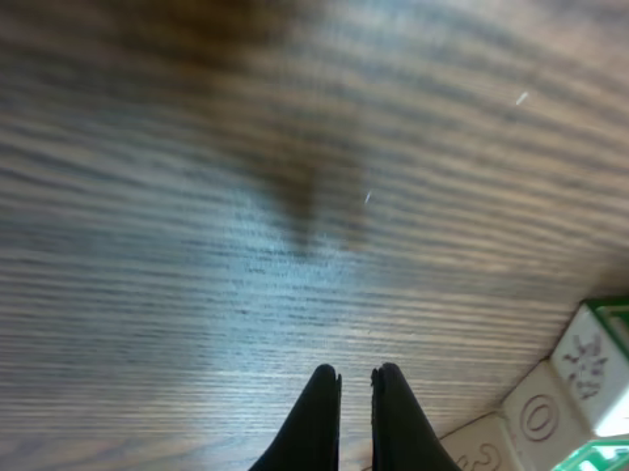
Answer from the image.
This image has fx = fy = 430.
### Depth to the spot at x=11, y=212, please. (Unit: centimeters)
It's roughly 9.1 centimeters from the lens.

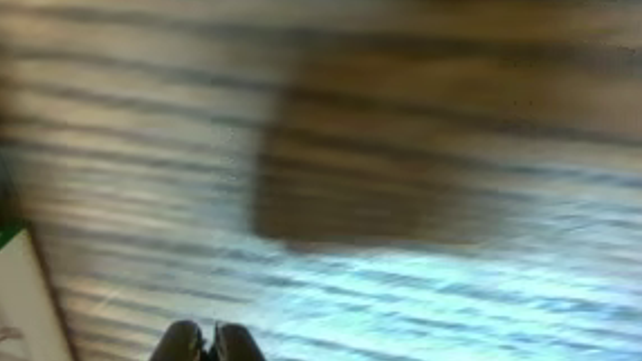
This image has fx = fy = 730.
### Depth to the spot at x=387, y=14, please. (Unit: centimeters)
It's roughly 9.2 centimeters from the lens.

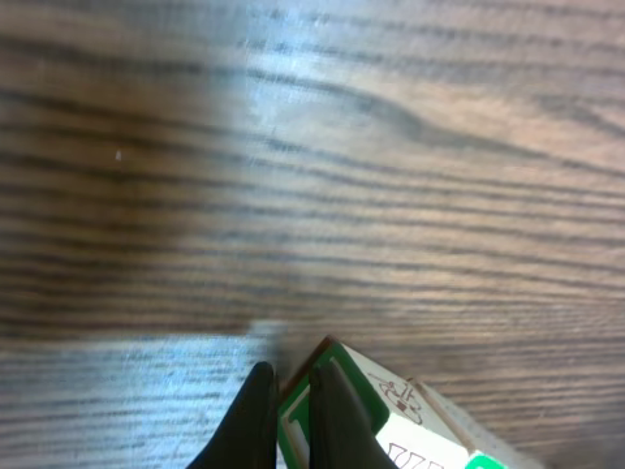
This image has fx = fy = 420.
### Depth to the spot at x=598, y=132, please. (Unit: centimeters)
It's roughly 12.5 centimeters from the lens.

